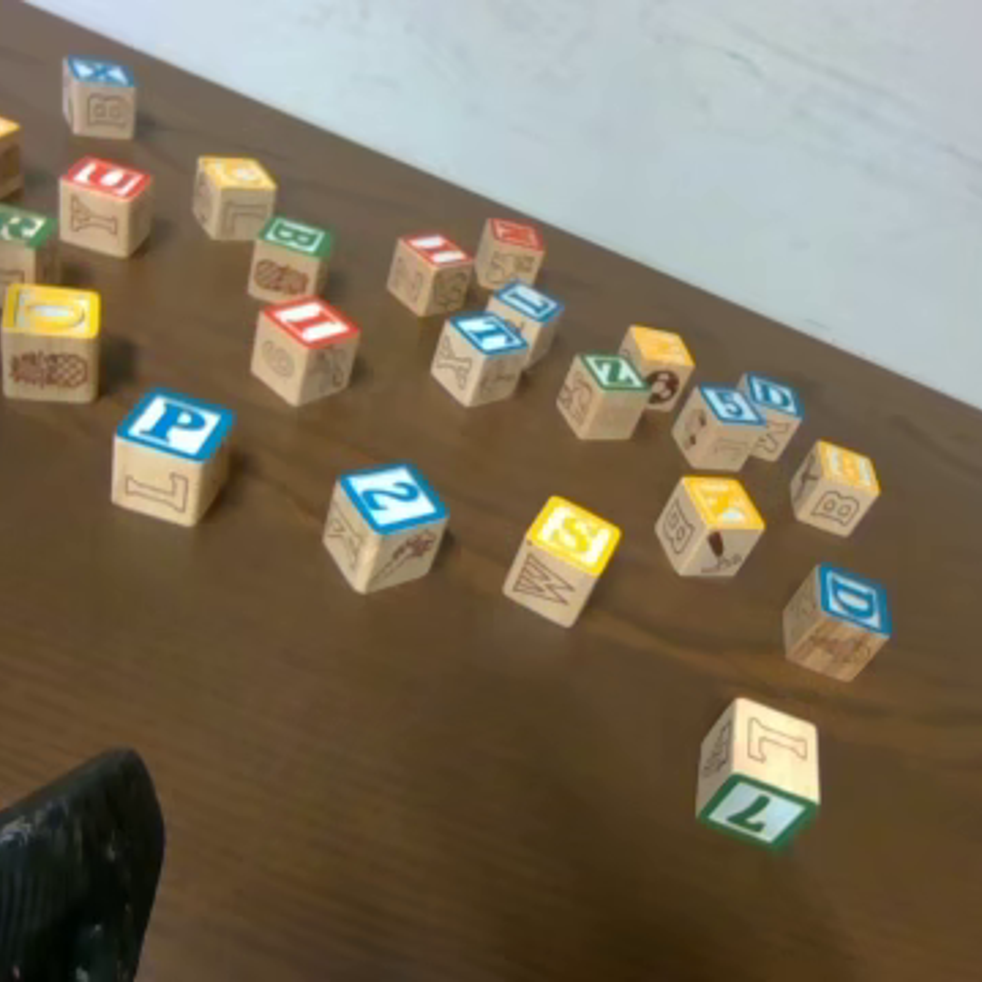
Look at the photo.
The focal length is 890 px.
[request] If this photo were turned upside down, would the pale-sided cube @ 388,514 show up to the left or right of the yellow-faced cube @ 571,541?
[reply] right
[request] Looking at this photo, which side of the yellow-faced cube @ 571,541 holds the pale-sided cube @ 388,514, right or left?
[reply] left
